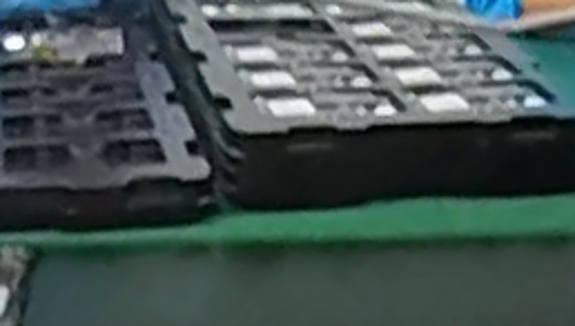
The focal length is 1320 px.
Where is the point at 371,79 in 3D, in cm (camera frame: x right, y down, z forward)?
(7.8, -7.8, 122.6)

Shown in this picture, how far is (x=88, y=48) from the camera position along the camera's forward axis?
1.383 m

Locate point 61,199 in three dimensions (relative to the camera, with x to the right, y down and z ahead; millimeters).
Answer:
(-174, 28, 1022)

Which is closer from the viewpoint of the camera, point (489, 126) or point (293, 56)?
point (489, 126)

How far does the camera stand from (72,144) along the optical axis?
1136 millimetres

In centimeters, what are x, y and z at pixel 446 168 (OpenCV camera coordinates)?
(13.4, 0.5, 110.9)

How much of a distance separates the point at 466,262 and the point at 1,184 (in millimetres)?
384

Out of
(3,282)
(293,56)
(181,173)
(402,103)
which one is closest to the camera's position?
(3,282)

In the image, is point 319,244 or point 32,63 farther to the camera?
point 32,63

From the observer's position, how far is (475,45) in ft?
4.420

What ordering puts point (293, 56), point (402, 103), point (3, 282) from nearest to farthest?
point (3, 282), point (402, 103), point (293, 56)

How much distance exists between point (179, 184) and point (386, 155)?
6.83 inches

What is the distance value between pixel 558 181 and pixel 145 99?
38.7 cm

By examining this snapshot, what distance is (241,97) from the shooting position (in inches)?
44.90

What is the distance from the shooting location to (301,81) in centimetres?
121.6

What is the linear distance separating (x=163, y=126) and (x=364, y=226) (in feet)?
0.673

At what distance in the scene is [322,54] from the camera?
1.300 metres

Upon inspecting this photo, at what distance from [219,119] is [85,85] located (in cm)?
22.8

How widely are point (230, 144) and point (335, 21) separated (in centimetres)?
37.2

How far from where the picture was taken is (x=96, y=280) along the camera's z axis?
1.008m

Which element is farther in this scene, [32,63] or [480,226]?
[32,63]

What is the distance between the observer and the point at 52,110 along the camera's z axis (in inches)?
47.55

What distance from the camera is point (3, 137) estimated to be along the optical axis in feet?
3.692
